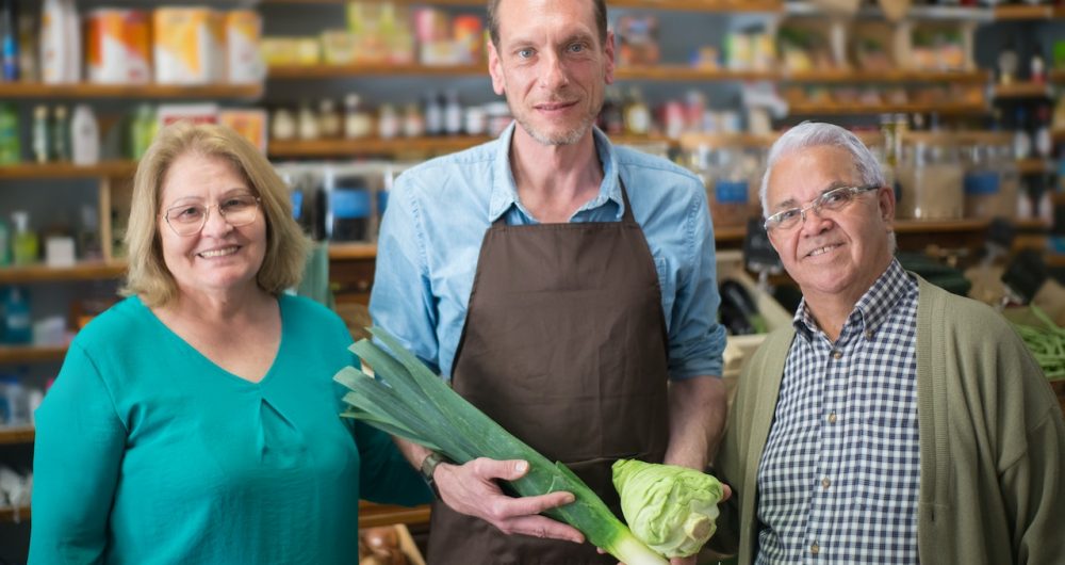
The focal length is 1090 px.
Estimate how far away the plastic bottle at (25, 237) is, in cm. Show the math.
Opposite edges: (23, 210), (24, 265)
True size ≈ 25.7 cm
Size in pixels = sqrt((24 - 23)^2 + (265 - 210)^2) = 55 px
Distance = focal length * true size / size in pixels = 1090 * 25.7 / 55 = 509.3 cm
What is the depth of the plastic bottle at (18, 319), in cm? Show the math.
Opposite edges: (16, 286), (16, 344)
True size ≈ 27.4 cm
Size in pixels = 344 - 286 = 58 px
Distance = focal length * true size / size in pixels = 1090 * 27.4 / 58 = 514.9 cm
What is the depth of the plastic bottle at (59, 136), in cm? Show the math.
Opposite edges: (59, 104), (60, 161)
True size ≈ 26.8 cm
Size in pixels = sqrt((60 - 59)^2 + (161 - 104)^2) = 57 px
Distance = focal length * true size / size in pixels = 1090 * 26.8 / 57 = 512.5 cm
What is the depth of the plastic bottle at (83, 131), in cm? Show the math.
Opposite edges: (82, 104), (87, 165)
True size ≈ 28.3 cm
Size in pixels = sqrt((87 - 82)^2 + (165 - 104)^2) = 61 px
Distance = focal length * true size / size in pixels = 1090 * 28.3 / 61 = 505.7 cm
